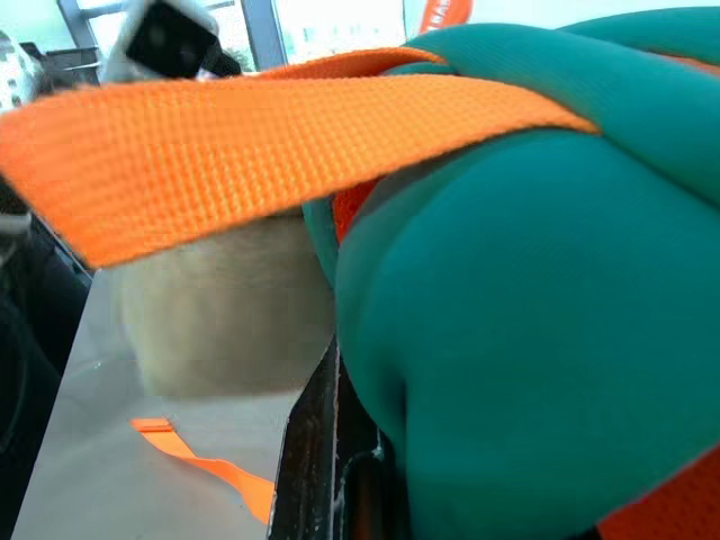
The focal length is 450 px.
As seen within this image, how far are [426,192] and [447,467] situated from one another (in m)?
0.035

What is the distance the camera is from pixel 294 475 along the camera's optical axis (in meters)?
0.064

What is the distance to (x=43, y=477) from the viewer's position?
0.994 ft

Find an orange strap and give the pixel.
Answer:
[259,128]

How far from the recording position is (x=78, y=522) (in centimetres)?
27.2

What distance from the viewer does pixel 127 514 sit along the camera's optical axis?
0.272 meters

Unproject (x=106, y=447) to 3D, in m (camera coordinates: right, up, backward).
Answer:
(-0.177, -0.127, -0.316)

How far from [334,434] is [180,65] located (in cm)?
26.4

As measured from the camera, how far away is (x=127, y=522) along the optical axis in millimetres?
268

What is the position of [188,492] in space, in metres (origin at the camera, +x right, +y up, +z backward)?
(-0.104, -0.141, -0.278)

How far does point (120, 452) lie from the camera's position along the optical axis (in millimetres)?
310

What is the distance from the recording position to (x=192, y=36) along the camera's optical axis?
0.818ft

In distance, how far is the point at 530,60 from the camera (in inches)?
2.42

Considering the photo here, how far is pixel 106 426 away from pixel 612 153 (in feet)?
1.234

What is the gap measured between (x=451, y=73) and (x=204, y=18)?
0.230 meters

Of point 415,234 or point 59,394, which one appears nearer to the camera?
point 415,234

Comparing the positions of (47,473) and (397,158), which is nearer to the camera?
(397,158)
